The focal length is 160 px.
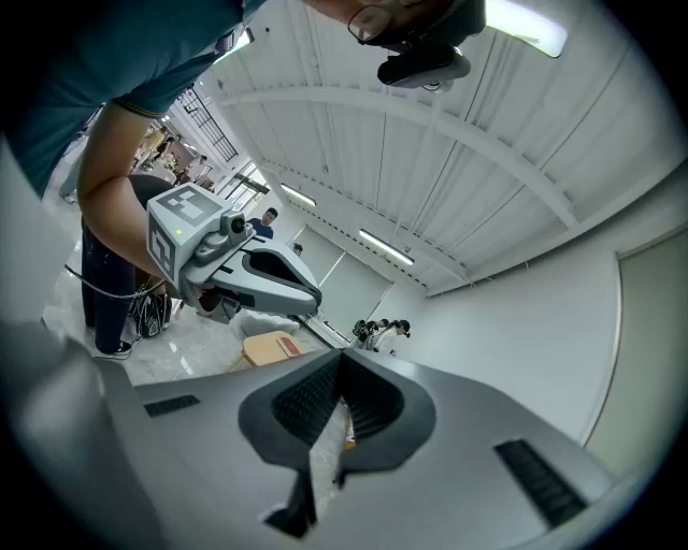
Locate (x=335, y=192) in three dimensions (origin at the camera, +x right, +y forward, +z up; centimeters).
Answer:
(-16.6, 275.2, 146.1)

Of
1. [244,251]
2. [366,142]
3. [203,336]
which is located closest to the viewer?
[244,251]

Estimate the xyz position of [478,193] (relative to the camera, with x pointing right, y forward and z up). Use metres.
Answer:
(1.255, 1.186, 0.753)

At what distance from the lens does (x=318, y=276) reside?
14.572ft

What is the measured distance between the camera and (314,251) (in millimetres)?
4609

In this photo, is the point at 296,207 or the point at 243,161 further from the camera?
the point at 243,161

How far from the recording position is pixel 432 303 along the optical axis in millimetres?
3382

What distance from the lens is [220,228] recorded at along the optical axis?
0.163m

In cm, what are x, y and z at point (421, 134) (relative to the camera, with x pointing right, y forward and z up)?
(66.6, 108.3, 121.0)

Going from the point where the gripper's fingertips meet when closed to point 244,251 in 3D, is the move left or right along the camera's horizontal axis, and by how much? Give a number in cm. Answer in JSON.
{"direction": "left", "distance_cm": 11.8}

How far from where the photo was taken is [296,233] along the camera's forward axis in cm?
466.6

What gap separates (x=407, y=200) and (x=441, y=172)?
636 millimetres

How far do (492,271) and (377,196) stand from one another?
182.7 centimetres

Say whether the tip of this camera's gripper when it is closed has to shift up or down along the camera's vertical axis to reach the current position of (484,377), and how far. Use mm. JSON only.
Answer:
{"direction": "down", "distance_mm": 811}

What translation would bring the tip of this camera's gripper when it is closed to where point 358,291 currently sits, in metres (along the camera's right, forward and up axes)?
(0.353, 4.088, -0.409)

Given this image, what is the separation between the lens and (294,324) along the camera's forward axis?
2118 millimetres

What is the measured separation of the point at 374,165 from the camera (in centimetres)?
175.4

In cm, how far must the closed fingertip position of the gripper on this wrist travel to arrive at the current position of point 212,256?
15.8

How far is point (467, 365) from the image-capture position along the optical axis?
1279 mm

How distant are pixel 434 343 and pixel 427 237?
5.353 ft

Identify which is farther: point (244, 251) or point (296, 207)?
point (296, 207)

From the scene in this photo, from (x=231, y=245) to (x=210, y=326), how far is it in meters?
2.029

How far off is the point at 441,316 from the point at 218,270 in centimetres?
316.7

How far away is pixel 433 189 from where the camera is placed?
4.989ft

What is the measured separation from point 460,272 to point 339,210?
103.03 inches

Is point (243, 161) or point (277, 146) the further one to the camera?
point (243, 161)

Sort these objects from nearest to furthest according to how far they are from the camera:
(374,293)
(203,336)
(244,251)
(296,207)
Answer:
1. (244,251)
2. (203,336)
3. (374,293)
4. (296,207)
